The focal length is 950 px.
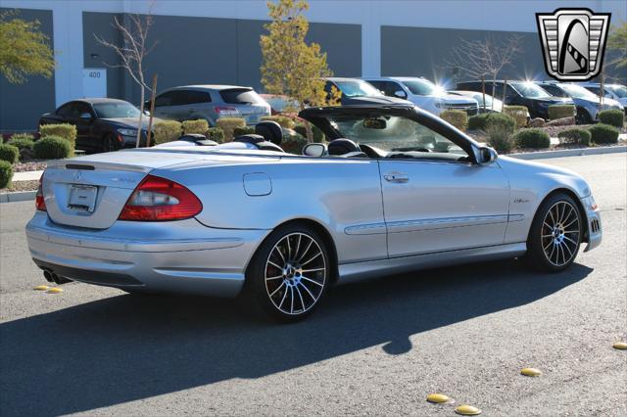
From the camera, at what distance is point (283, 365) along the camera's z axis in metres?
5.56

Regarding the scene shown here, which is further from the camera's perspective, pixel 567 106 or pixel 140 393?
pixel 567 106

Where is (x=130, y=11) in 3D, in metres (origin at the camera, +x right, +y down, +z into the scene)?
(-6.79, -7.34, 35.47)

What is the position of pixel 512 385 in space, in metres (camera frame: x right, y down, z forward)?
(1.09, 0.97, 5.23)

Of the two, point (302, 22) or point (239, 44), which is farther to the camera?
point (239, 44)

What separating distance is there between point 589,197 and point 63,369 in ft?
16.0

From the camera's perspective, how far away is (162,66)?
36406mm

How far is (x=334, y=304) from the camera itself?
7.11 metres

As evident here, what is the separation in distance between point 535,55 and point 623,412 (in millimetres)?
45989

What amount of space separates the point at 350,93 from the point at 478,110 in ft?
14.8

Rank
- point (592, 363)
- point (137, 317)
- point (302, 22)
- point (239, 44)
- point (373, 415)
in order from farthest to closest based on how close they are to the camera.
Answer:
point (239, 44)
point (302, 22)
point (137, 317)
point (592, 363)
point (373, 415)

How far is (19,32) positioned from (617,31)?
2472 centimetres

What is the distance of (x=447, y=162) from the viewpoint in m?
7.46

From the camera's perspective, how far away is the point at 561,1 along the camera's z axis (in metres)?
49.8

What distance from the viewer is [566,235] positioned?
8.13 metres

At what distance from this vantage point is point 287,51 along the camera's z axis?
776 inches

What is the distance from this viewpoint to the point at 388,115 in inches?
298

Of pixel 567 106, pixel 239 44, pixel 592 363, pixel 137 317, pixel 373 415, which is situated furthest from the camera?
pixel 239 44

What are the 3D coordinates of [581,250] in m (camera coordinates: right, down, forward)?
(2.60, 0.40, 9.27)

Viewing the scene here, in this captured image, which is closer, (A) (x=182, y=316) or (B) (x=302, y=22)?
(A) (x=182, y=316)

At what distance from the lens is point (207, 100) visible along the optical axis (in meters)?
23.9

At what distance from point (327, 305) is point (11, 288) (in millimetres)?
2637

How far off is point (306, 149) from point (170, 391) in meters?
2.52
